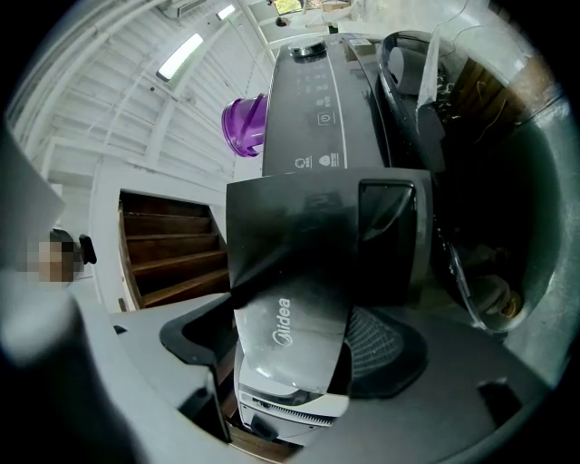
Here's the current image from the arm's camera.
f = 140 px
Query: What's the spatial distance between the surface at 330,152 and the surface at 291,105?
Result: 3.5 in
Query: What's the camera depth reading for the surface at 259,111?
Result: 9.4 in
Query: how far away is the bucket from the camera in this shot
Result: 10.1 in
